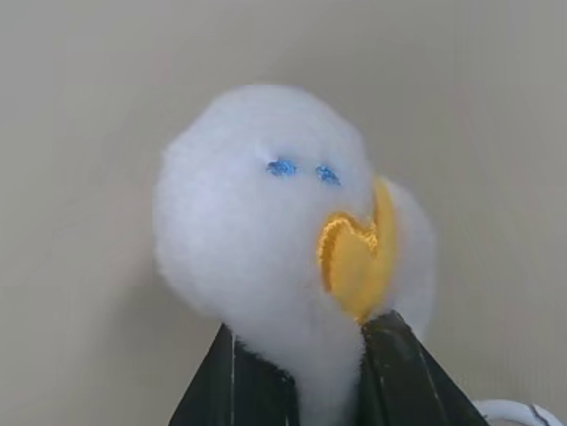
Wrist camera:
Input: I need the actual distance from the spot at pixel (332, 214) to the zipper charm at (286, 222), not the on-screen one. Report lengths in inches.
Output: 0.3 in.
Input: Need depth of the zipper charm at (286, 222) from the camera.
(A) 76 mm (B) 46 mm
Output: A
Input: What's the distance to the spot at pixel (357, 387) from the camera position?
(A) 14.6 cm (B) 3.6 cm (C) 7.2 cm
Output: C
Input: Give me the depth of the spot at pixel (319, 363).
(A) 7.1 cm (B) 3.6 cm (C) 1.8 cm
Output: A
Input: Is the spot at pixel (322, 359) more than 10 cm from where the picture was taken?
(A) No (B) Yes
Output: A
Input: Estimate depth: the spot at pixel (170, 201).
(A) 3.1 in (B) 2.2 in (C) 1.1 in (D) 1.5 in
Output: A
